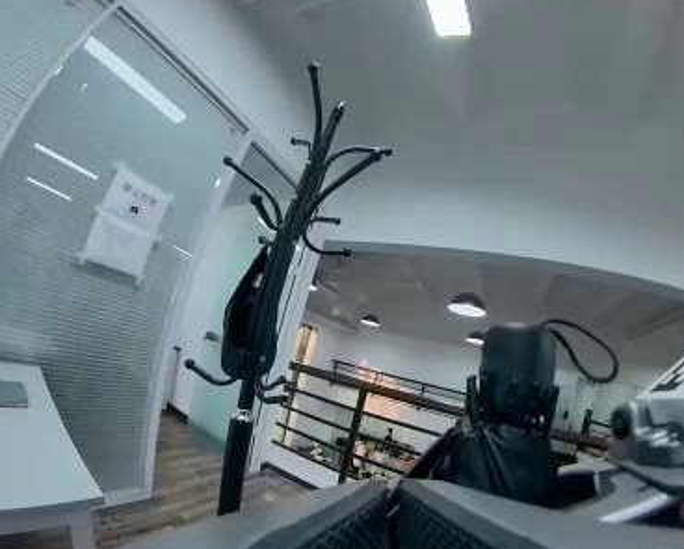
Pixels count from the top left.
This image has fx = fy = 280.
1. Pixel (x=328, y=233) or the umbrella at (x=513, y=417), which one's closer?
The umbrella at (x=513, y=417)
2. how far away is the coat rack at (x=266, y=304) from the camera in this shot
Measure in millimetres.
570 mm
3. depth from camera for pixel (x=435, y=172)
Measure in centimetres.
234.6 cm
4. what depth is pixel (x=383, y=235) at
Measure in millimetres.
2376 mm
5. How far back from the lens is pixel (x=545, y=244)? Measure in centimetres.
171.2 cm
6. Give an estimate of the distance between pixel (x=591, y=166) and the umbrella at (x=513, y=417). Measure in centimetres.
263.9 cm
